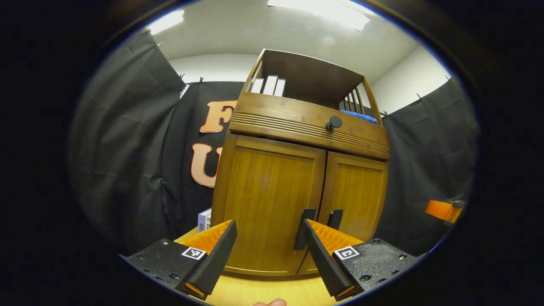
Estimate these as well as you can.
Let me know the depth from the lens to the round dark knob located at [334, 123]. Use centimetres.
32.8 centimeters.
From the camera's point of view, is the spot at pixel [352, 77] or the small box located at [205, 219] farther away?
The spot at pixel [352, 77].
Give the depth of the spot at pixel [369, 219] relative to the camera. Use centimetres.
33.2 centimeters.
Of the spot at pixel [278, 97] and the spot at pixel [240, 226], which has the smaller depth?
The spot at pixel [240, 226].
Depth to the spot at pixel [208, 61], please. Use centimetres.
147.1 centimeters.
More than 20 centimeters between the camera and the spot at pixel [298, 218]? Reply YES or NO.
YES.
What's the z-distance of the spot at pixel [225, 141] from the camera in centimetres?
33.4 centimeters.
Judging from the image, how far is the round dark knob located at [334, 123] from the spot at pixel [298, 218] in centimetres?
30.2 centimeters.
